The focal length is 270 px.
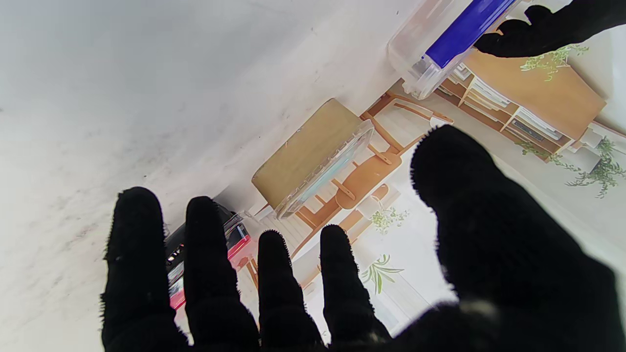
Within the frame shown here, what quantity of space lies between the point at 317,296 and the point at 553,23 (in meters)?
0.523

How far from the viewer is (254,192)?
38.7cm

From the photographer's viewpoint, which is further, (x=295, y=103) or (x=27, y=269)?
(x=295, y=103)

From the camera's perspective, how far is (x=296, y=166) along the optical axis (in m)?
0.313

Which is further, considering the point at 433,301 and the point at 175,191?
the point at 433,301

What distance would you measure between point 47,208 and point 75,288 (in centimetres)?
11.7

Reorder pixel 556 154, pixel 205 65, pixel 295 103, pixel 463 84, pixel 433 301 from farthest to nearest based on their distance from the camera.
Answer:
pixel 463 84
pixel 556 154
pixel 433 301
pixel 295 103
pixel 205 65

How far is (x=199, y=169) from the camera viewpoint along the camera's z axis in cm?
21.2

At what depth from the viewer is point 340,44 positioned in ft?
0.763

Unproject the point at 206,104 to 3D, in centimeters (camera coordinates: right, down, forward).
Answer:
(-5.8, -4.5, 15.9)

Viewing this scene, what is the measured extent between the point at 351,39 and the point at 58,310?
0.335 metres

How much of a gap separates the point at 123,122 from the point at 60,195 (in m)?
0.048

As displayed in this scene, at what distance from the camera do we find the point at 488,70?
0.692 m

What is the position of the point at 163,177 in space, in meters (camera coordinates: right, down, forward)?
(-0.096, -0.002, 0.182)

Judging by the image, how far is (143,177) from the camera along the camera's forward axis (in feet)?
0.543

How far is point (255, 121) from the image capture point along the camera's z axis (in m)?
0.222

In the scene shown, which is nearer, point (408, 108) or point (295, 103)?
point (295, 103)

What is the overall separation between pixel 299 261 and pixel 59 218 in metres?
0.462

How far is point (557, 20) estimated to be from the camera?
0.821ft

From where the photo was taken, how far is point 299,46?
18.5cm

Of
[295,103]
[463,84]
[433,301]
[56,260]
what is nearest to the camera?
[56,260]

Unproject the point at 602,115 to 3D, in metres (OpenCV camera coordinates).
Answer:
(0.744, -0.162, 0.652)

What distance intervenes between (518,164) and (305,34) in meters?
0.635
